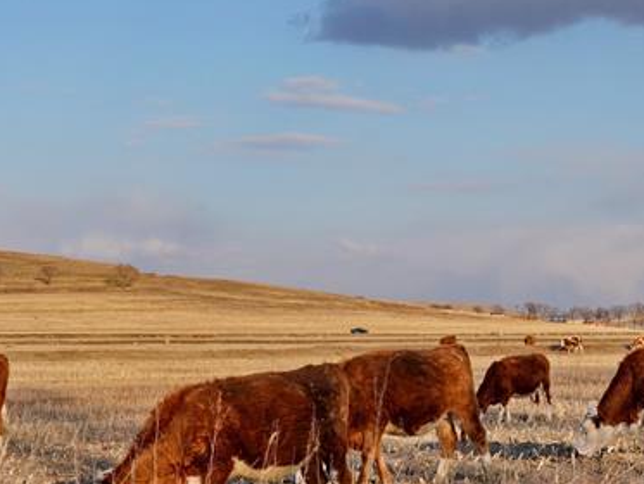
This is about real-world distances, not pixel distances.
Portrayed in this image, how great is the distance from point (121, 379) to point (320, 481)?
27049 millimetres

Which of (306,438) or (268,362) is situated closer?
(306,438)

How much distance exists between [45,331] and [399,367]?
204 feet

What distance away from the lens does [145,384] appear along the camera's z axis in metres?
38.8

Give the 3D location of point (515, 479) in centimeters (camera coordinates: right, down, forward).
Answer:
(260, 319, 1638)

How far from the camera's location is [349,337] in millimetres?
78204

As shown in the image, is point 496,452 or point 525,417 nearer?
point 496,452

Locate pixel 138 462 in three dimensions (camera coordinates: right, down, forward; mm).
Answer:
(-2047, 2494, 14370)

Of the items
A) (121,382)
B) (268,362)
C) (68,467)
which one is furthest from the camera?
(268,362)

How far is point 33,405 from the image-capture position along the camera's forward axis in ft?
104

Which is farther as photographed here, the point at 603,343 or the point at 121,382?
the point at 603,343

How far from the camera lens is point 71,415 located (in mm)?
28881

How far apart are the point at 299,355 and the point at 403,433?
41.3 metres

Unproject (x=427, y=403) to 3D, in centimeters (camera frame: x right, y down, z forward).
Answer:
(156, 237, 1798)

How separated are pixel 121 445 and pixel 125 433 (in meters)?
2.24

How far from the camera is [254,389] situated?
15009 mm

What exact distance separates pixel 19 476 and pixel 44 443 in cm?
420

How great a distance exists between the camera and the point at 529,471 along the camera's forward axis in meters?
17.5

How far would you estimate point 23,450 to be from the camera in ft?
72.7

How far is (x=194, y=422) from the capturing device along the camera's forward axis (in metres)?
14.7

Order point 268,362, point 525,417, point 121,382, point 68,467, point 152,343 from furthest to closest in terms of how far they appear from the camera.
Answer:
point 152,343, point 268,362, point 121,382, point 525,417, point 68,467

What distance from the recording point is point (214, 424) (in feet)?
47.8

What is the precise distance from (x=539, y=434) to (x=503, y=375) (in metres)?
4.75
